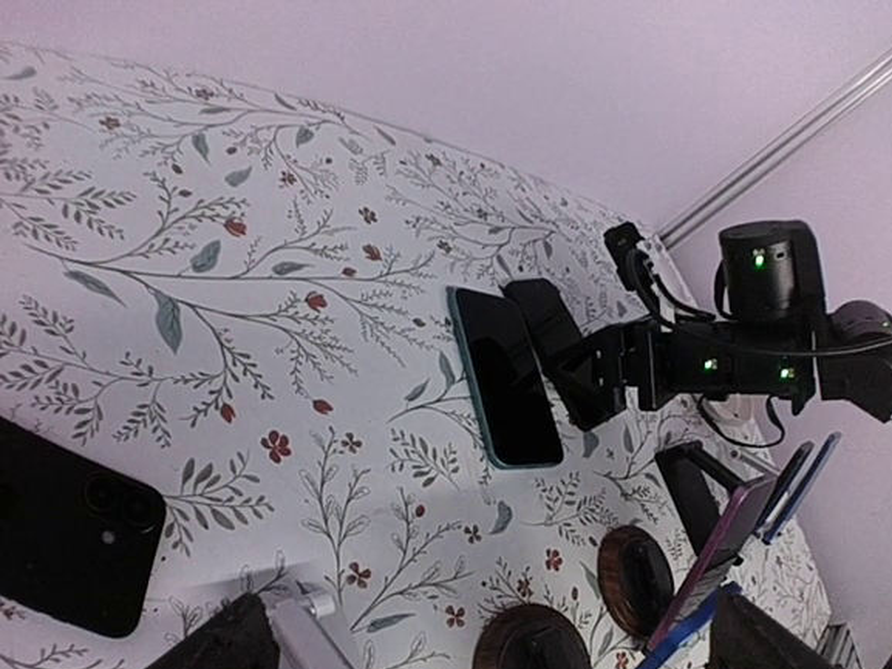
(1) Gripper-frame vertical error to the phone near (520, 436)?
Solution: Down: 11.9 centimetres.
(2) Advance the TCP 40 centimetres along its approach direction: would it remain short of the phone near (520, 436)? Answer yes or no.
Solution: No.
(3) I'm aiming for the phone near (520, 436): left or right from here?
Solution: Right.
